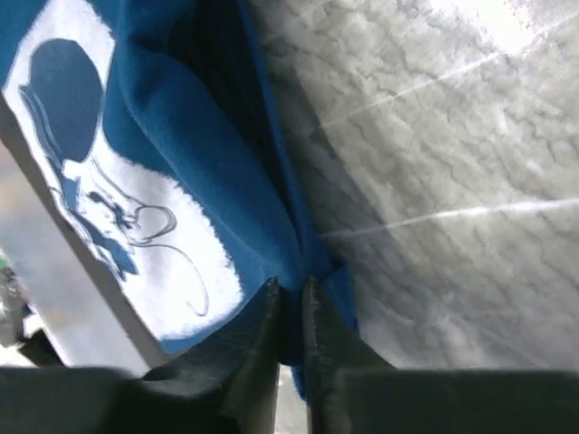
1. Checking: how far is the point at <568, 101> from my camera right now in mm?
105
2. With the blue t-shirt located at <159, 128> as zero, what's the depth of the point at <396, 278> in mm?
24
3. Which of these two is further from the camera: the point at <140, 162>, the point at <461, 262>?
point at <140, 162>
4. As seen in the photo, which lies farther from the camera: the point at <339, 71> or the point at <30, 429>?
point at <339, 71>
5. camera to the point at <131, 62> distance pls
(in mm)
143
